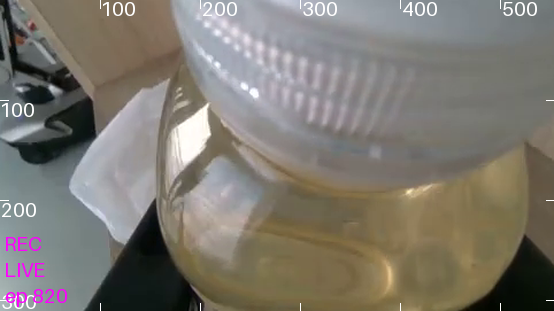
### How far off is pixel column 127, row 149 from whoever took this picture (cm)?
about 41.5 cm

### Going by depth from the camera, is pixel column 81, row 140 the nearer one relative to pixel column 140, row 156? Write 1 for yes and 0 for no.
0

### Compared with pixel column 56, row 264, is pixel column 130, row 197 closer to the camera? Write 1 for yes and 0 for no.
1

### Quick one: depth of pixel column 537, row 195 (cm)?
about 36.9 cm

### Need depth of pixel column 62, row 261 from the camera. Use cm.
about 146.7 cm

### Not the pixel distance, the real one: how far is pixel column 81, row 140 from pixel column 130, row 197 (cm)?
about 185.7 cm

